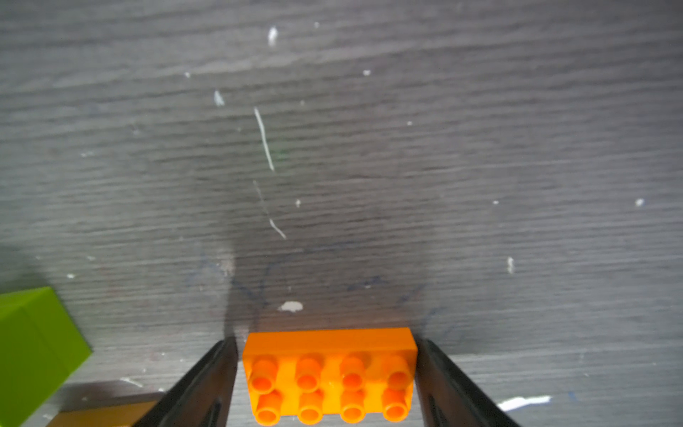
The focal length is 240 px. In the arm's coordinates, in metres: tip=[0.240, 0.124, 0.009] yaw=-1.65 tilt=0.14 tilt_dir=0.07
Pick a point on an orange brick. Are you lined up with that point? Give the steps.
Orange brick: at (329, 372)
Spot straight below the gripper: (334, 351)
Gap right in the image ≈ -0.001 m
Gap up in the image ≈ 0.000 m
Image right, in the arm's axes = (cos(yaw), sin(yaw)) = (cos(-1.65), sin(-1.65)) = (-0.079, -0.997)
Image up, in the arm's axes = (-sin(yaw), cos(yaw)) = (0.997, -0.079)
Move = gap right × image right + gap up × image up = -0.001 × (-0.079, -0.997) + 0.000 × (0.997, -0.079) = (0.000, 0.001) m
Goal = tip + move = (0.240, 0.124) + (0.000, 0.001) = (0.240, 0.125) m
Length of the move = √(0.000² + 0.001²) = 0.001 m
Lined up (within 0.02 m)? 0.001 < 0.02, so yes
